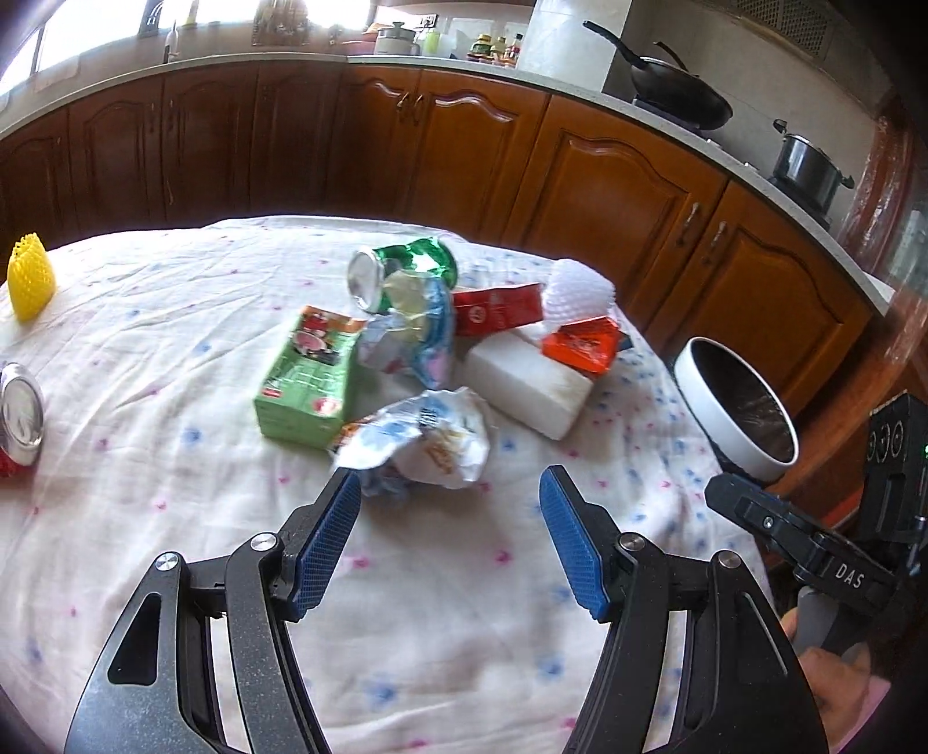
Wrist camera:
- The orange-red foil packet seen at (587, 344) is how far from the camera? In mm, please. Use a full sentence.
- The depth of the orange-red foil packet seen at (587, 344) is 249mm.
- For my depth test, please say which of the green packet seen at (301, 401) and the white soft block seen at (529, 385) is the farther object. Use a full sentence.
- Depth comparison of the green packet seen at (301, 401) and the white soft block seen at (529, 385): the farther is the white soft block.
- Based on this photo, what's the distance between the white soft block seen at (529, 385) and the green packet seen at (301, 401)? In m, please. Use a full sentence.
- The white soft block seen at (529, 385) and the green packet seen at (301, 401) sit about 0.125m from each other.
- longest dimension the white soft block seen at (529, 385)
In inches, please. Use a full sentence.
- The estimated length of the white soft block seen at (529, 385) is 2.9in.
